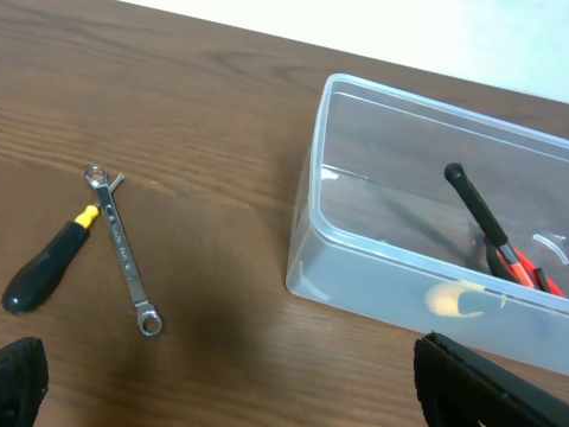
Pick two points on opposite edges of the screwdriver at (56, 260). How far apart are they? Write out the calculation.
Real size ≈ 8.3 cm
Endpoints: (7, 310), (89, 228)
Size in pixels = √((89 - 7)² + (310 - 228)²) = 116 px
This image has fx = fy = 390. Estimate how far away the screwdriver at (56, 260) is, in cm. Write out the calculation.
Distance from the camera = focal length · real size / size in pixels = 390 · 8.3 / 116 = 27.9 cm
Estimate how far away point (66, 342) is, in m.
0.257
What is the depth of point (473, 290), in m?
0.243
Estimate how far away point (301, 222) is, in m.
0.285
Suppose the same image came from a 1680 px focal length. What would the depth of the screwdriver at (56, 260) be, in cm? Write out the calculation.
Distance from the camera = focal length · real size / size in pixels = 1680 · 8.3 / 116 = 120.2 cm
